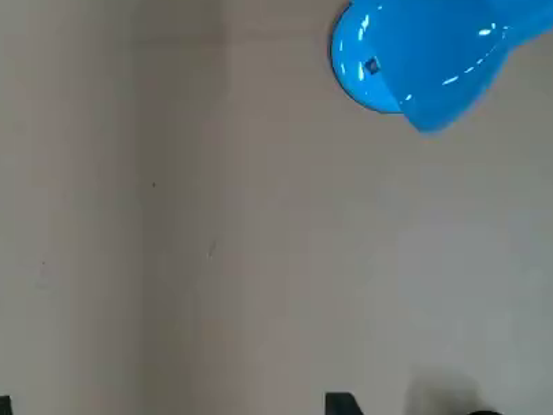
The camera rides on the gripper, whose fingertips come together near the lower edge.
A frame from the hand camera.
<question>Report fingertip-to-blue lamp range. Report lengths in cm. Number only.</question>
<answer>23.8</answer>
